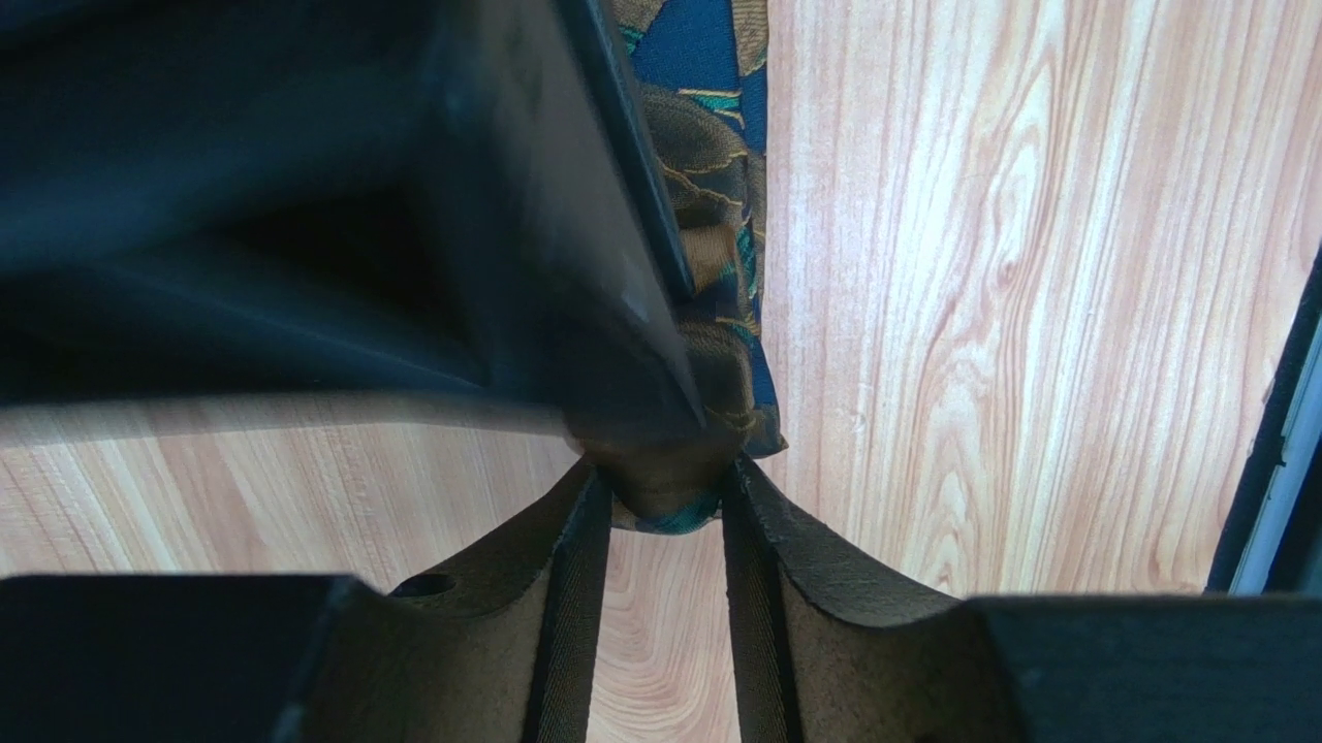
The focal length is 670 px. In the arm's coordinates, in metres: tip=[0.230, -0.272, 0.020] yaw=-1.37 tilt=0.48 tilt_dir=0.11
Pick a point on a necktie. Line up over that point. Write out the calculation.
Necktie: at (722, 202)
Spot straight below the gripper: (666, 463)
Error right in the picture ≈ 0.010 m
Error up in the picture ≈ 0.057 m
Picture right, in the arm's axes = (cos(yaw), sin(yaw)) = (cos(-1.37), sin(-1.37)) = (0.199, -0.980)
Picture up, in the arm's axes = (-sin(yaw), cos(yaw)) = (0.980, 0.199)
Move = error right * picture right + error up * picture up = 0.010 * (0.199, -0.980) + 0.057 * (0.980, 0.199) = (0.058, 0.002) m
New position = tip + move = (0.230, -0.272) + (0.058, 0.002) = (0.288, -0.270) m
Length of the move = sqrt(0.058^2 + 0.002^2) = 0.058 m
Lined up already (within 0.02 m)? 0.058 >= 0.02, so no
